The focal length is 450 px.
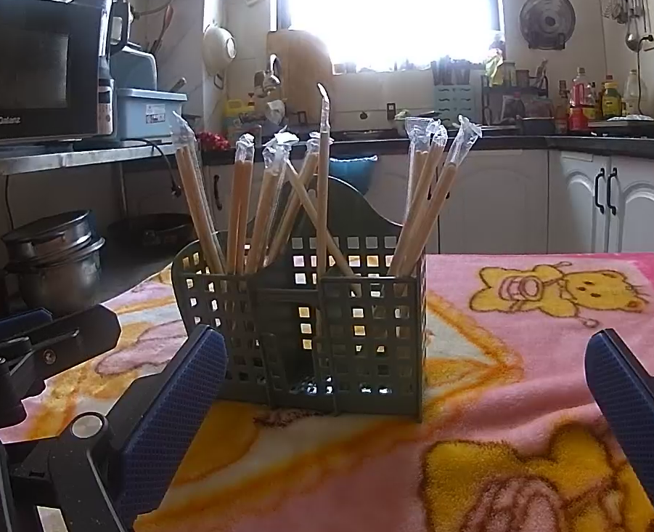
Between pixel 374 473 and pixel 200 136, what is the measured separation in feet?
4.84

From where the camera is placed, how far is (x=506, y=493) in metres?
0.21

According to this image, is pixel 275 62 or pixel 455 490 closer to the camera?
pixel 455 490

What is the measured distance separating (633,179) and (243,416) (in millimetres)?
1026

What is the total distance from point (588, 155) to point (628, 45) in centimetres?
91.7

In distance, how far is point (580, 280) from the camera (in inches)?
19.78

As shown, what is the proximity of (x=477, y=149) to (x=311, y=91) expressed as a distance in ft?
2.91

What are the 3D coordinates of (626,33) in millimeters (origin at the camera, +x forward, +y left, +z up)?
(1474, -1326, 1037)

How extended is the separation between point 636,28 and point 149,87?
204.2cm

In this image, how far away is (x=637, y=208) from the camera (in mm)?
874

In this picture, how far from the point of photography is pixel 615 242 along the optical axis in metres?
1.00

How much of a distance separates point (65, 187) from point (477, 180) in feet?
4.71

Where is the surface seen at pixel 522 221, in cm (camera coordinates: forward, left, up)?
(149.2, -70.2, 15.3)

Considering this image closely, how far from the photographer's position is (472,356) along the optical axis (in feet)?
1.21

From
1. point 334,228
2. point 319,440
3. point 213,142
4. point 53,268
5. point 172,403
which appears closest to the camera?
point 172,403

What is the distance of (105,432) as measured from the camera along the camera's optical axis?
7.5 centimetres

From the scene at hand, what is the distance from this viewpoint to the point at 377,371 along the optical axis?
0.960 feet

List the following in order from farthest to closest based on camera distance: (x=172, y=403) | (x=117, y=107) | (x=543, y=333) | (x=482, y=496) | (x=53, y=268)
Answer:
(x=117, y=107), (x=53, y=268), (x=543, y=333), (x=482, y=496), (x=172, y=403)

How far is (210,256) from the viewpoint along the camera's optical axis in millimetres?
341

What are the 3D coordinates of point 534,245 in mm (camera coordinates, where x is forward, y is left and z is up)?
(1511, -757, 65)

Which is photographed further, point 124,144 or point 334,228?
point 124,144

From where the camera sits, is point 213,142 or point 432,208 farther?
point 213,142

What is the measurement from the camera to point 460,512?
0.20m
